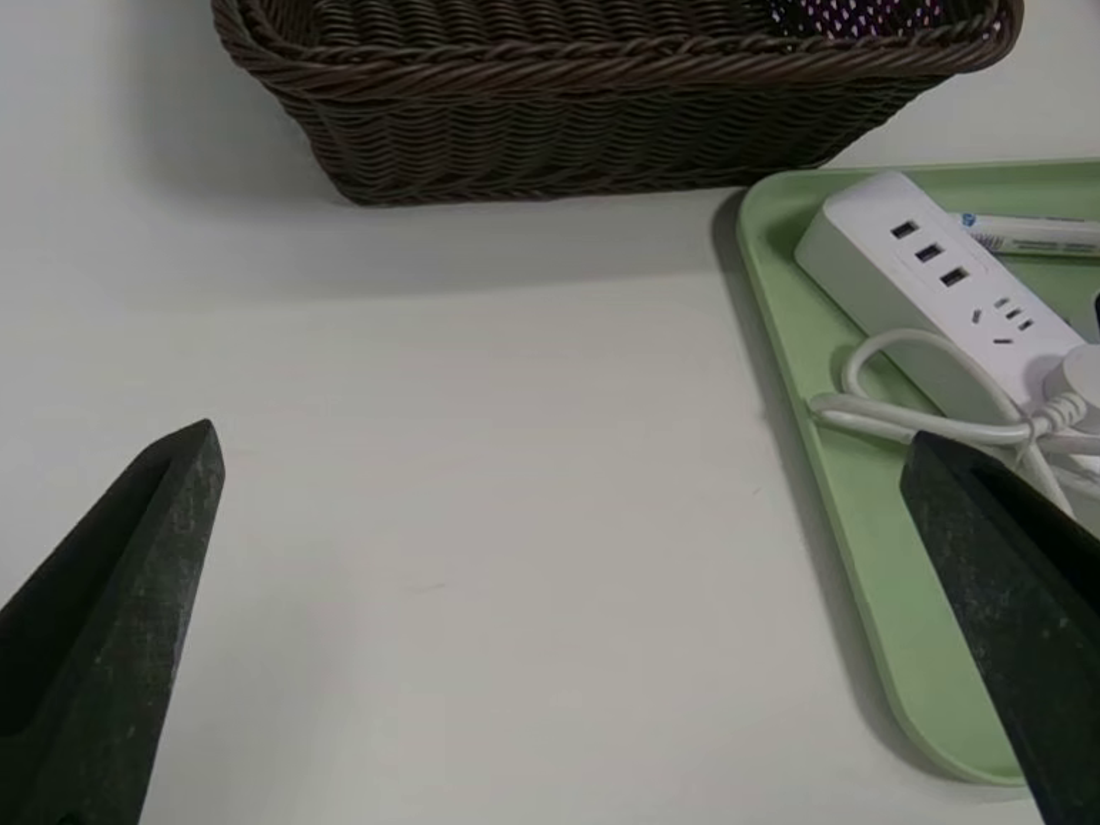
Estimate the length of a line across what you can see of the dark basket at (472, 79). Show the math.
Real size ≈ 24.4 cm
Opposite edges: (263, 83), (938, 83)
Apparent size = 938 − 263 = 675 px
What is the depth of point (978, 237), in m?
0.39
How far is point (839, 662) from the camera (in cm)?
31.7
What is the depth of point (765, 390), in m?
0.37
